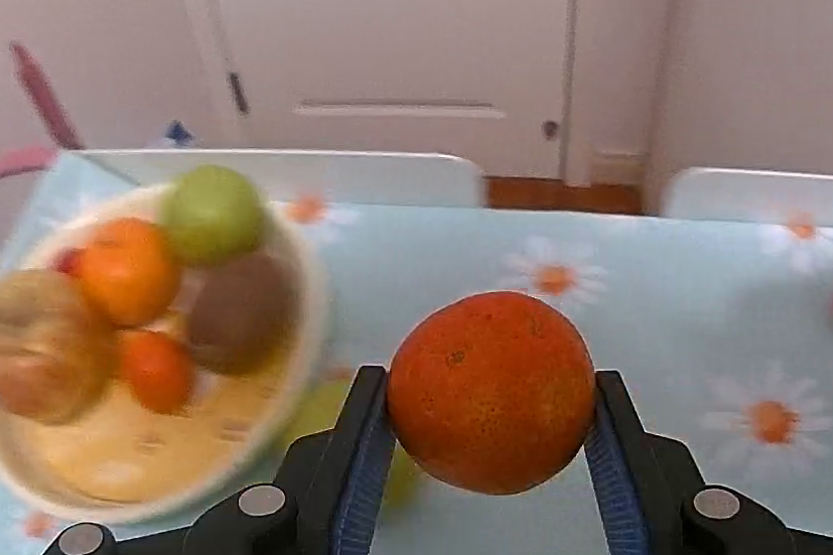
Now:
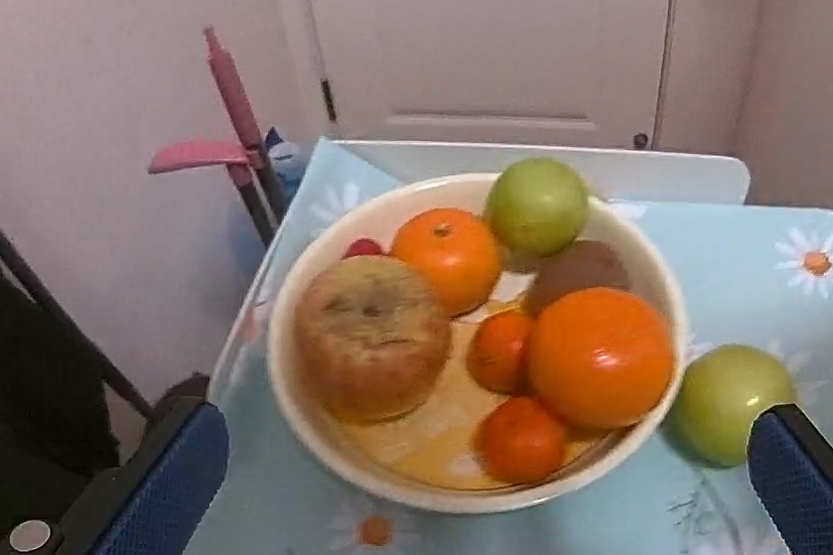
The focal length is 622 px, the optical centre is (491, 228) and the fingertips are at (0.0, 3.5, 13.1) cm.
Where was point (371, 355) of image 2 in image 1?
[3, 362]
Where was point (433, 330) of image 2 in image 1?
[55, 343]
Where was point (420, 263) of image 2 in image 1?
[85, 274]
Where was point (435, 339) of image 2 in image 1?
[57, 352]
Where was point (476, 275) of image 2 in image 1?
[139, 286]
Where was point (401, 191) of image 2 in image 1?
[119, 200]
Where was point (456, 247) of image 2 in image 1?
[124, 258]
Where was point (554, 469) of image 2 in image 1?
[169, 485]
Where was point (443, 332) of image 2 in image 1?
[70, 345]
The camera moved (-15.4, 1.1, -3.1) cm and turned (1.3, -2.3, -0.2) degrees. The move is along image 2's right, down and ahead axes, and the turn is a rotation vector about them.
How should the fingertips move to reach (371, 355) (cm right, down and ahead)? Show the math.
Same point in image 1: (3, 362)
Lens distortion: too large to triangulate
Depth ~ 23.8 cm
Right of the camera ~ -4.7 cm
Down from the camera ~ 5.0 cm
From the fingertips = (right, down, depth) - fingertips = (-4.7, 5.0, 23.8) - (0.0, 3.5, 13.1) = (-4.7, 1.5, 10.7) cm
Between the fingers? no
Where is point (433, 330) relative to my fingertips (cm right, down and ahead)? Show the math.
Same point in image 1: (55, 343)
Lens distortion: too large to triangulate
Depth ~ 25.3 cm
Right of the camera = (x - centre x) * depth / focal length = (433 - 491) * 25.3 / 622 = -2.4 cm
Down from the camera = (y - centre y) * depth / focal length = (330 - 228) * 25.3 / 622 = 4.1 cm
From the fingertips = (right, down, depth) - fingertips = (-2.4, 4.1, 25.3) - (0.0, 3.5, 13.1) = (-2.4, 0.6, 12.2) cm
Between the fingers? no
